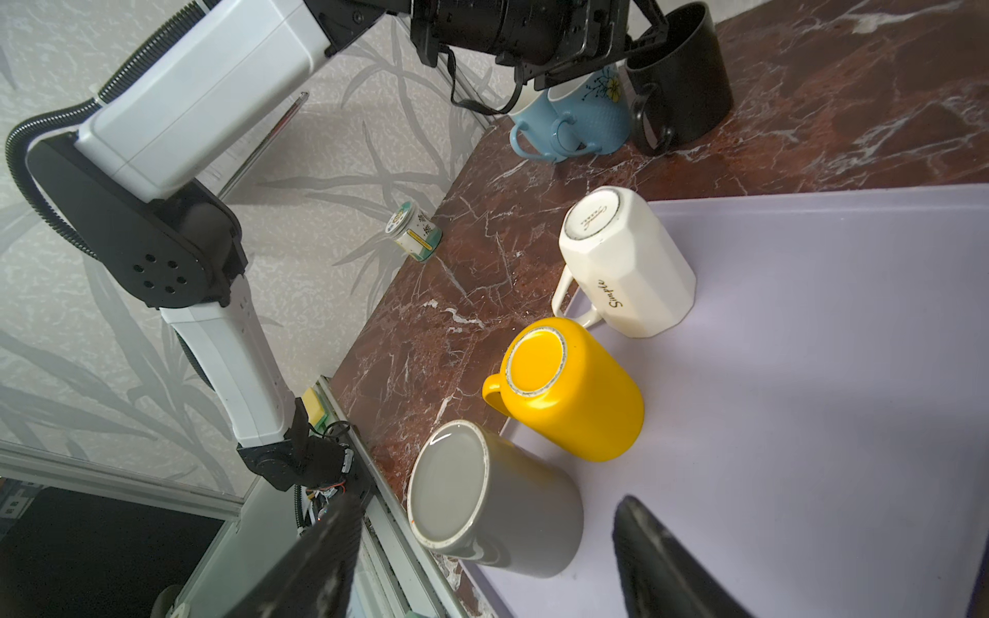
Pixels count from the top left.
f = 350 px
Q: From the camera's view, which side of the yellow mug @ column 561, row 387, right or left, is farther from the gripper?
A: right
Q: If a pointer moved straight across the picture from left to right, would it pass the base-up grey mug @ column 496, row 509 before the black mug @ column 678, row 75?
A: yes
Q: Suppose someone stood far beyond both objects, looking straight back toward the camera. Which would be nearer to them, the base-up grey mug @ column 496, row 509 or the black mug @ column 678, row 75?
A: the black mug
Q: If a push sent the base-up grey mug @ column 496, row 509 sliding toward the black mug @ column 678, row 75, which direction would it head from the camera's viewpoint, right or left?
A: right
